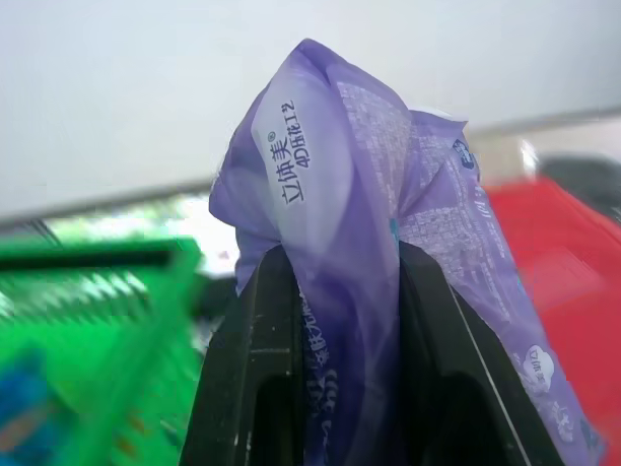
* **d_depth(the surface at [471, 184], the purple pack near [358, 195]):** 0.053 meters.
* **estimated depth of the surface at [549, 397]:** 0.097 meters.
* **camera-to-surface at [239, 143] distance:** 0.098 meters.
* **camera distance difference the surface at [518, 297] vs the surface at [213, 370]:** 0.049 meters.
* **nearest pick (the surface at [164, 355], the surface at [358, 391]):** The surface at [358, 391].
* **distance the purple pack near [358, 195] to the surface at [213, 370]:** 0.037 meters.
